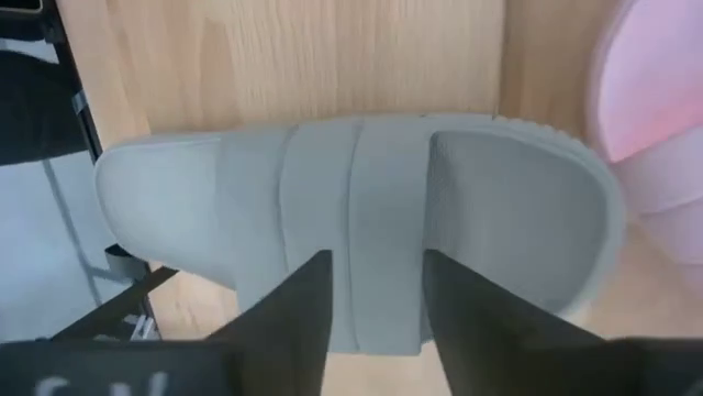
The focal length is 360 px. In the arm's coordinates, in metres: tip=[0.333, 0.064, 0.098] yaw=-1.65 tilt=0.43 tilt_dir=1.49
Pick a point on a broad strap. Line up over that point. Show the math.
Broad strap: at (368, 220)
Going straight down, the gripper lands at: (399, 238)
Offset right in the image ≈ -0.011 m
Offset up in the image ≈ 0.005 m
Image right, in the arm's axes = (cos(yaw), sin(yaw)) = (cos(-1.65), sin(-1.65)) = (-0.079, -0.997)
Image up, in the arm's axes = (-sin(yaw), cos(yaw)) = (0.997, -0.079)
Move = offset right · image right + offset up · image up = -0.011 · (-0.079, -0.997) + 0.005 · (0.997, -0.079) = (0.006, 0.011) m
New position = tip + move = (0.333, 0.064) + (0.006, 0.011) = (0.339, 0.075) m
Length of the move = √(0.006² + 0.011²) = 0.013 m
Lined up already (within 0.02 m)? 0.013 < 0.02, so yes
